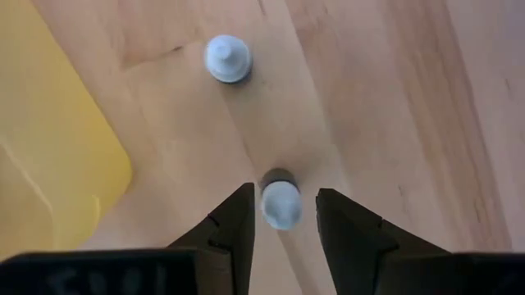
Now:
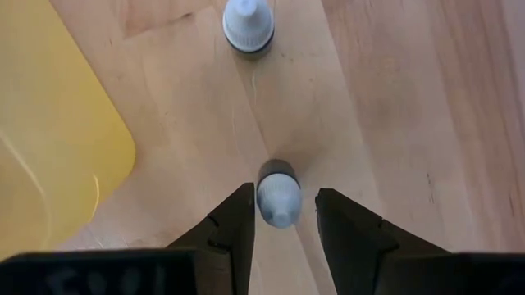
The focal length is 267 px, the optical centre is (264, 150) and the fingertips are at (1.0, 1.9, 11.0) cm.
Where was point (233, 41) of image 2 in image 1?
[215, 75]
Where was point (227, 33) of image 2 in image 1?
[210, 69]
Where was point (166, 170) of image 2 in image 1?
[161, 186]
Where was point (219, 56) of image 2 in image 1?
[206, 84]
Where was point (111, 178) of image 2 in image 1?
[109, 193]
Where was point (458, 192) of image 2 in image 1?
[429, 201]
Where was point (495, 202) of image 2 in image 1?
[463, 210]
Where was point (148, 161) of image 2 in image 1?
[143, 178]
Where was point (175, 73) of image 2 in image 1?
[168, 100]
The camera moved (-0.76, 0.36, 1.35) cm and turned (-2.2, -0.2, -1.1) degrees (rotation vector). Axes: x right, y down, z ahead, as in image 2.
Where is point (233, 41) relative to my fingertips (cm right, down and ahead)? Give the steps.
In image 1: (215, 75)
Lens distortion: small
With the camera's turn undone = (215, 75) rotated by (2.2, 0.2, 1.1) degrees = (217, 63)
Parallax in y = 63 - 41 = 22 px
Pixels from centre = 63 - 150 = -87 px
Depth = (focal length * move down - pixels from centre * move ahead) / parallax = (267 * 0.36 - (-87) * 1.35) / 22 = (96.12 - (-117.45)) / 22 = 213.57 / 22 = 9.7 cm
Right of the camera = (x - centre x) * depth / focal length = (233 - 264) * 9.7 / 267 = -1.1 cm
Down from the camera = (y - centre y) * depth / focal length = (41 - 150) * 9.7 / 267 = -4.0 cm
Offset = (right, down, depth) - fingertips = (-1.1, -4.0, 9.7) - (1.0, 1.9, 11.0) = (-2.1, -5.9, -1.3) cm
If I closed now, would that point be between the fingertips? no
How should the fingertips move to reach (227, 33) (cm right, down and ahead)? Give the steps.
In image 1: (210, 69)
Lens distortion: small
With the camera's turn undone = (210, 69) rotated by (2.2, 0.2, 1.1) degrees = (212, 57)
Parallax in y = 57 - 33 = 24 px
Pixels from centre = 57 - 150 = -93 px
Depth = (focal length * move down - pixels from centre * move ahead) / parallax = (267 * 0.36 - (-93) * 1.35) / 24 = (96.12 - (-125.55)) / 24 = 221.67 / 24 = 9.2 cm
Right of the camera = (x - centre x) * depth / focal length = (227 - 264) * 9.2 / 267 = -1.3 cm
Down from the camera = (y - centre y) * depth / focal length = (33 - 150) * 9.2 / 267 = -4.0 cm
Offset = (right, down, depth) - fingertips = (-1.3, -4.0, 9.2) - (1.0, 1.9, 11.0) = (-2.3, -5.9, -1.8) cm
If I closed now, would that point be between the fingertips? no
